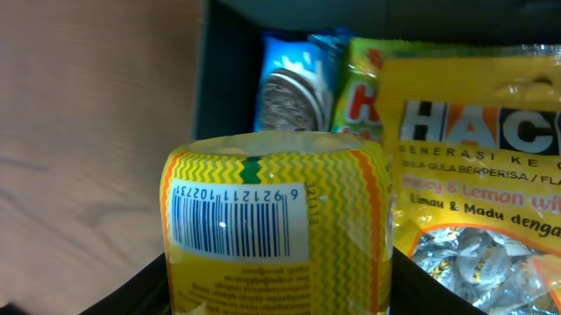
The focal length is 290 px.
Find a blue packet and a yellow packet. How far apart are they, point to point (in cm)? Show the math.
Blue packet: pixel (302, 58), depth ~ 14.4 cm
Yellow packet: pixel (470, 108), depth ~ 12.0 cm
Gap across the image ~ 7.5 cm
Depth gap = 14.4 - 12.0 = 2.4 cm
Distance = sqrt(gap across the image**2 + depth gap**2) = sqrt(7.5**2 + 2.4**2) = 7.9 cm
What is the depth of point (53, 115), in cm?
28.9
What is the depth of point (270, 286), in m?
0.05
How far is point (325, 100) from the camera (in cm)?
15.2
